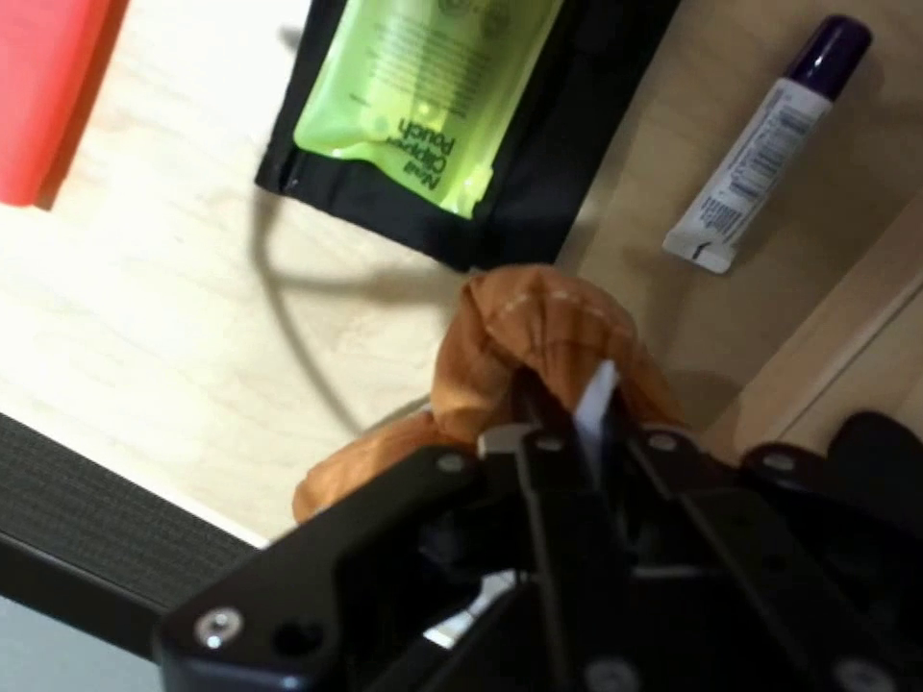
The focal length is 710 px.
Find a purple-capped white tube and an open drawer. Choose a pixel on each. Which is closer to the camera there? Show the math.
Purple-capped white tube: pixel (746, 173), depth ≈ 22.5 cm
Open drawer: pixel (112, 308), depth ≈ 26.9 cm
Compare the depths: 22.5 < 26.9
Closer to the camera: purple-capped white tube
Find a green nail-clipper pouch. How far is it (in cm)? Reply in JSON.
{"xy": [430, 105], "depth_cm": 21.1}
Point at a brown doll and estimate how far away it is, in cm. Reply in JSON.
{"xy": [515, 337], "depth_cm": 16.1}
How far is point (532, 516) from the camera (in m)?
0.10
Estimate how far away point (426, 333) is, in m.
0.27
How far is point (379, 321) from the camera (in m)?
0.27
